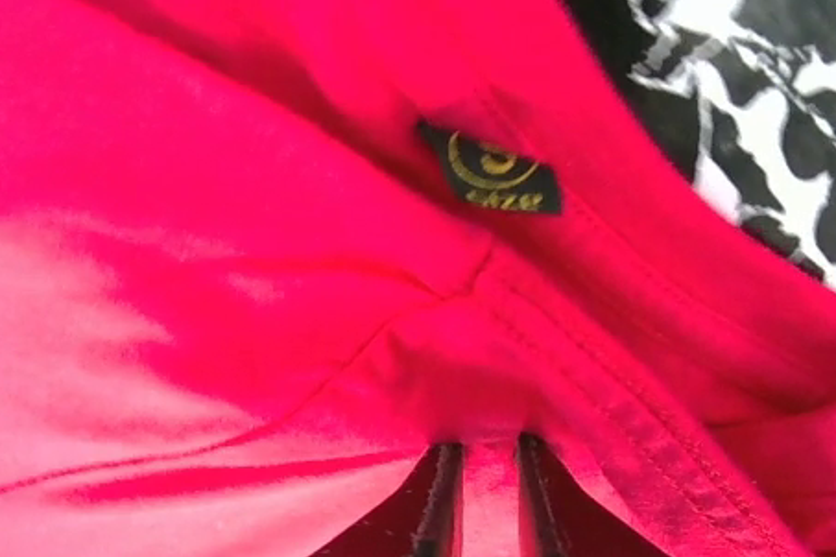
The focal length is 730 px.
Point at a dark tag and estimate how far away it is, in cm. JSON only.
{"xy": [488, 176], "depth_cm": 11.1}
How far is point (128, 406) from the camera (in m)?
0.142
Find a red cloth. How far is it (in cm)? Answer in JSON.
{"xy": [205, 299], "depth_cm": 12.7}
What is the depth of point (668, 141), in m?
0.108
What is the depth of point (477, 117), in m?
0.106
